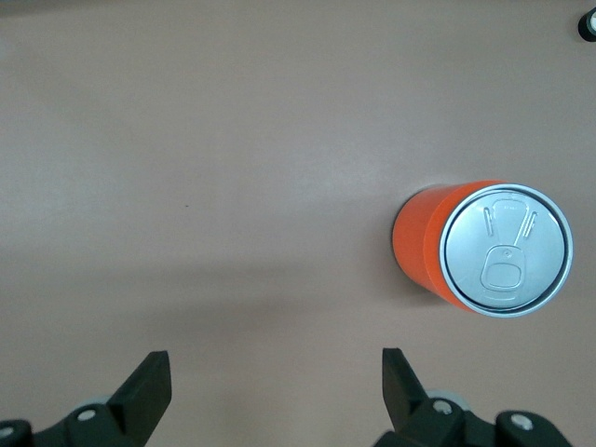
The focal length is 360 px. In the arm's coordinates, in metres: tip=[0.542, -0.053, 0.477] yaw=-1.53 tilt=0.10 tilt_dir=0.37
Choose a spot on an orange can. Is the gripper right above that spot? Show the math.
Orange can: at (487, 244)
Where the gripper would land: (300, 251)
Offset right in the image ≈ 0.233 m
Offset up in the image ≈ 0.028 m
Image right, in the arm's axes = (cos(yaw), sin(yaw)) = (cos(-1.53), sin(-1.53)) = (0.041, -0.999)
Image up, in the arm's axes = (-sin(yaw), cos(yaw)) = (0.999, 0.041)
Move = offset right × image right + offset up × image up = 0.233 × (0.041, -0.999) + 0.028 × (0.999, 0.041) = (0.038, -0.232) m
New position = tip + move = (0.542, -0.053) + (0.038, -0.232) = (0.580, -0.285) m
Length of the move = √(0.038² + (-0.232)²) = 0.235 m
Lined up (within 0.02 m)? 0.235 ≥ 0.02, so no
